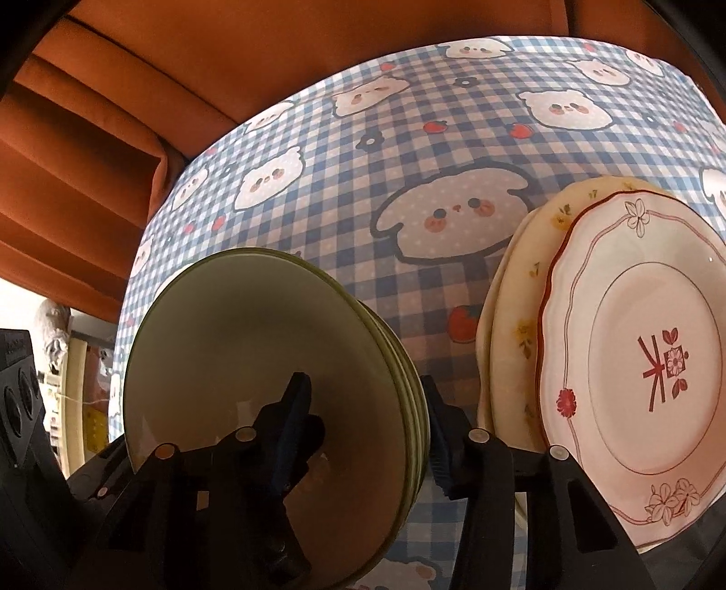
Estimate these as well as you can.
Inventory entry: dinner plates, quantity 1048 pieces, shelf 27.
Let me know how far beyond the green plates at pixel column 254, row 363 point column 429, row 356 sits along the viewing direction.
1.4 inches.
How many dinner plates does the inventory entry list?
The entry lists 1048 pieces.
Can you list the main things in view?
Green dishware, patterned plates, checked tablecloth, orange-brown curtain, black gripper
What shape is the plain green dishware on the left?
Round
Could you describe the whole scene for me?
A table is covered with a blue and white checked cloth printed with cartoon animal faces and strawberries. Plain green dishware sits on the left and a stack of pale, decorated plates sits on the right, with black gripper parts in the foreground. An orange-brown curtain hangs behind the table.
